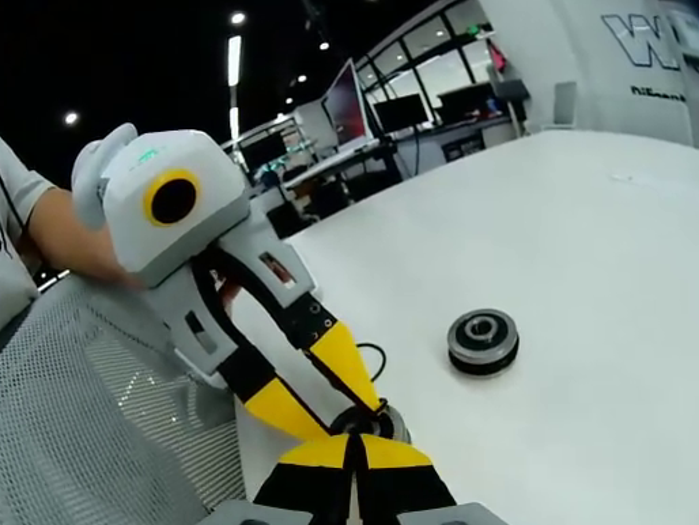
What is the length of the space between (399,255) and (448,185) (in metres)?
0.27

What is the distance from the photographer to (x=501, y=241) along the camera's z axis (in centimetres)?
26.1

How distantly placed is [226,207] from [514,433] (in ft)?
0.59

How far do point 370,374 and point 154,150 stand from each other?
180 mm

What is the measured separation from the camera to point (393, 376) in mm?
169

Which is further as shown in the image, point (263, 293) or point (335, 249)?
point (335, 249)

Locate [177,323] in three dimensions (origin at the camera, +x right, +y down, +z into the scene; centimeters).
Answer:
(-8.8, 2.9, 12.6)

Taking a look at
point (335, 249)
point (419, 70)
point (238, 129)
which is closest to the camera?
point (335, 249)

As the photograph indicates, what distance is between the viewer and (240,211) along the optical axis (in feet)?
0.49

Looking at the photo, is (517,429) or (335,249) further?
(335,249)

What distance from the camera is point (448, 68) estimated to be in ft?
9.49

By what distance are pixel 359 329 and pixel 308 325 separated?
10.0 cm

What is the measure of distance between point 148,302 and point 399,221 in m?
0.35

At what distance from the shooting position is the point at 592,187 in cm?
29.3

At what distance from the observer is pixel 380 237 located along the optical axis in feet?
1.28

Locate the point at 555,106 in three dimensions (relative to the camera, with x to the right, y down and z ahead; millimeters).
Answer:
(1524, -1233, 1522)

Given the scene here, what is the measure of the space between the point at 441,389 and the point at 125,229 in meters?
0.18

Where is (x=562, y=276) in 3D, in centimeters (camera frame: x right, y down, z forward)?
(16.5, 0.7, 17.9)

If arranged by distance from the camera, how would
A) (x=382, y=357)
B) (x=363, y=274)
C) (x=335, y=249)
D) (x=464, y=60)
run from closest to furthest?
(x=382, y=357) → (x=363, y=274) → (x=335, y=249) → (x=464, y=60)

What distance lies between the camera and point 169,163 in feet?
0.34

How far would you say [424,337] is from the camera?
0.616ft

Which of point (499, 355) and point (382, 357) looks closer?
point (499, 355)

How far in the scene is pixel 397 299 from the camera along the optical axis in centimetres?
24.2
